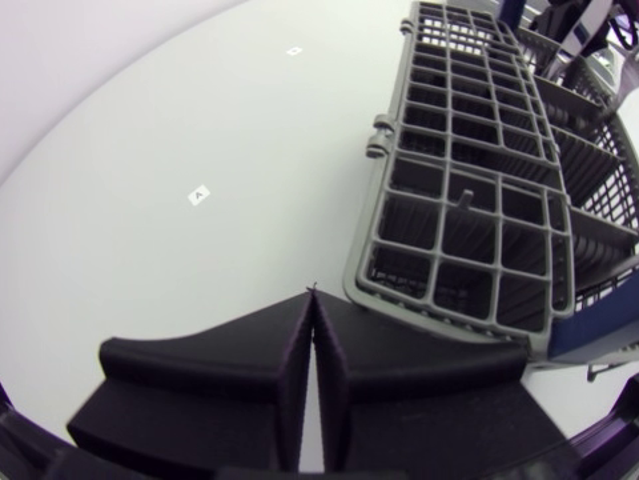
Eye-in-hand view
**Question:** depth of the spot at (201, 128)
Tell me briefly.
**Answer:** The spot at (201, 128) appears at a camera distance of 283 mm.

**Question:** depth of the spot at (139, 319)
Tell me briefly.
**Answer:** The spot at (139, 319) appears at a camera distance of 200 mm.

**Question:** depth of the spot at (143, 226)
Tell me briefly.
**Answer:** The spot at (143, 226) appears at a camera distance of 236 mm.

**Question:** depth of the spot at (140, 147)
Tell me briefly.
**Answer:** The spot at (140, 147) appears at a camera distance of 282 mm.

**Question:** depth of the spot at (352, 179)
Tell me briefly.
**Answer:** The spot at (352, 179) appears at a camera distance of 239 mm.

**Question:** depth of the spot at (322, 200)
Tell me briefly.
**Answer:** The spot at (322, 200) appears at a camera distance of 233 mm.

